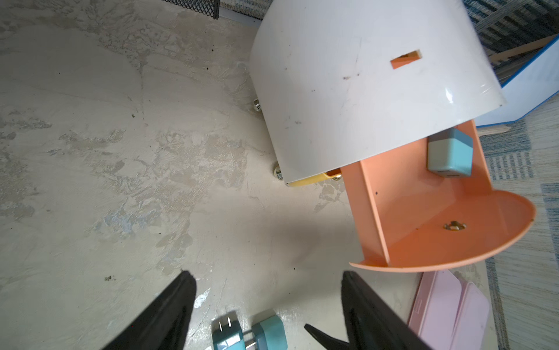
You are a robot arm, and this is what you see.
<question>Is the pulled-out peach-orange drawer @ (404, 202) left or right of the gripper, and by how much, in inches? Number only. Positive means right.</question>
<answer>+5.8</answer>
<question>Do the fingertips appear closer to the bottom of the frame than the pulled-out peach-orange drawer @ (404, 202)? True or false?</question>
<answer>True.</answer>
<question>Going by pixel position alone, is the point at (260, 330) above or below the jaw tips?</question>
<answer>Below.</answer>
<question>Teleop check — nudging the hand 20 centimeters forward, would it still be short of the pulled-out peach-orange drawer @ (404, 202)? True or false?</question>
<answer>False.</answer>
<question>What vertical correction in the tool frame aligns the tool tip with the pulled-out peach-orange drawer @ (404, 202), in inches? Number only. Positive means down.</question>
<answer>+1.5</answer>
